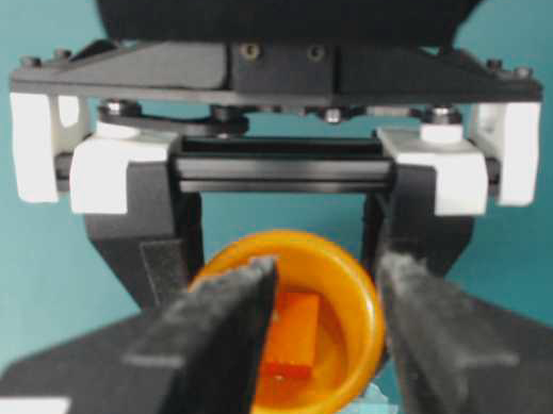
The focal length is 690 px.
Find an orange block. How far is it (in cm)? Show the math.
Pixel: (292, 334)
Edges: (285, 377), (297, 293)
Size in pixels = sqrt((297 - 285)^2 + (377 - 293)^2) = 85 px
Physical size: about 2.7 cm
Depth = focal length * physical size / size in pixels = 690 * 2.7 / 85 = 21.9 cm
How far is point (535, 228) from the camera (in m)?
0.33
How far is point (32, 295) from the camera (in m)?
0.30
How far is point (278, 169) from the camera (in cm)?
18.4
